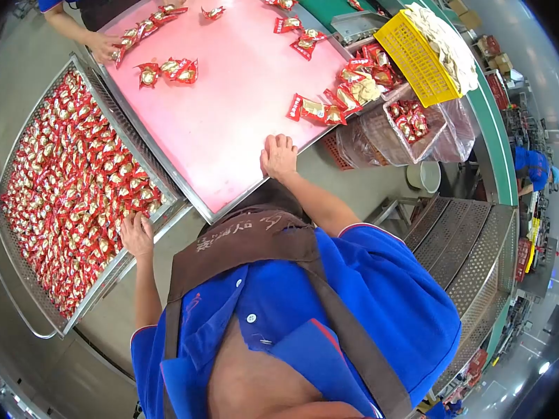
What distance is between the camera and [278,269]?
0.22 m

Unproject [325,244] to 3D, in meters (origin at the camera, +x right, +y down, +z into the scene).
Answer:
(0.054, 0.040, 0.245)

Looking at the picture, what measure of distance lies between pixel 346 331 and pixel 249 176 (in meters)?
0.57

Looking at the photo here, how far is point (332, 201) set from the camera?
390 mm

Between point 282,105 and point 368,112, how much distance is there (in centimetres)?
47.3

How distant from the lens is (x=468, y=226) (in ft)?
2.60

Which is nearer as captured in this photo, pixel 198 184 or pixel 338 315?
pixel 338 315

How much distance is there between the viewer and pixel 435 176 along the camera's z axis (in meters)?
1.64

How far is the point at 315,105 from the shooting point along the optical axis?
650 millimetres

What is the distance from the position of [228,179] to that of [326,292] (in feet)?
1.77

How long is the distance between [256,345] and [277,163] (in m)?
0.52

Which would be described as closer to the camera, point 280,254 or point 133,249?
point 280,254

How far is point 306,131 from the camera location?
687mm

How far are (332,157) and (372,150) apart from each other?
45.9 cm

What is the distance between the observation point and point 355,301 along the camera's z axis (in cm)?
16.8

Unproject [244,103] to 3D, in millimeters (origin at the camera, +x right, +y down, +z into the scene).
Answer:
(-111, -349, 638)

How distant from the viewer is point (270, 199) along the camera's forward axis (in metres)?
0.66

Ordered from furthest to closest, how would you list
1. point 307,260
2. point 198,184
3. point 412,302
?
point 198,184
point 307,260
point 412,302

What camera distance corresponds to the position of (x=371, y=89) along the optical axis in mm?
683

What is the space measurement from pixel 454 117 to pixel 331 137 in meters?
0.94

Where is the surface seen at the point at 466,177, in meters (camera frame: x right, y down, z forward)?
(2.312, -0.406, 1.876)

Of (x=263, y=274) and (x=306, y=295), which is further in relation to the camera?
(x=263, y=274)

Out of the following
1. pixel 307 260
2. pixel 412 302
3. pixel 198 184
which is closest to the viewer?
pixel 412 302
